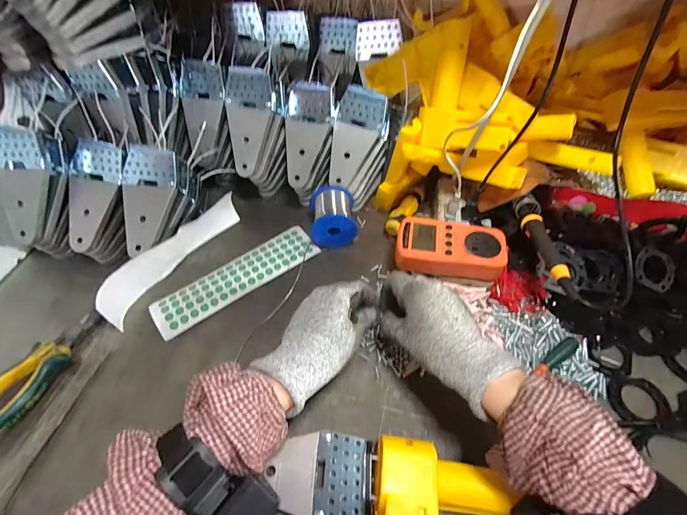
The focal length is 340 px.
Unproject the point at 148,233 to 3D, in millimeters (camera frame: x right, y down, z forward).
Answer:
(-240, -30, 424)

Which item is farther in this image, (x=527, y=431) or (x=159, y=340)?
(x=159, y=340)

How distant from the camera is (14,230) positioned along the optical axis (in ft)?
1.379

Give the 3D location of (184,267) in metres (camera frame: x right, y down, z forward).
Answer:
(-0.217, 0.014, 0.468)

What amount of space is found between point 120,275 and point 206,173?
7.57 inches

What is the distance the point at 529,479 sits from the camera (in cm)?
24.7

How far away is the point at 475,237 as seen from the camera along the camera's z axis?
42.0 centimetres

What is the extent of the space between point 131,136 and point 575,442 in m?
0.555

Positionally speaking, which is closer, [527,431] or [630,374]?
[527,431]

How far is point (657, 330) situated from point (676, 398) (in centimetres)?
7.9

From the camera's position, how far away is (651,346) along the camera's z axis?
40.2 centimetres

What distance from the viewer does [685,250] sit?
1.502 feet

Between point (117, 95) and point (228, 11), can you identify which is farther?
point (228, 11)

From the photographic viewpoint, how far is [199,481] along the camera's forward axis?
24.8cm

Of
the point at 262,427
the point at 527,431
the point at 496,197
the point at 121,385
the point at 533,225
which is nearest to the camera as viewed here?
the point at 527,431

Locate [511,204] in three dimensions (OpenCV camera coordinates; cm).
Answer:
(22.4, -7.1, 45.9)

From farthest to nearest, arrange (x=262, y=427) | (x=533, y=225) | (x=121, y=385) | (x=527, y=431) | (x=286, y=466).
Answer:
(x=533, y=225) → (x=121, y=385) → (x=286, y=466) → (x=262, y=427) → (x=527, y=431)

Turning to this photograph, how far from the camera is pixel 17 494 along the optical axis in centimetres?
31.3

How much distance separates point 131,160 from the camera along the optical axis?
43.1 centimetres

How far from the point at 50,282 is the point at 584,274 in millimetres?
669

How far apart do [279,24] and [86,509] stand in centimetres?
57.5

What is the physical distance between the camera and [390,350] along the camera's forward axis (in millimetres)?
398

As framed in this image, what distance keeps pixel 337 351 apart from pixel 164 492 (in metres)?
0.161
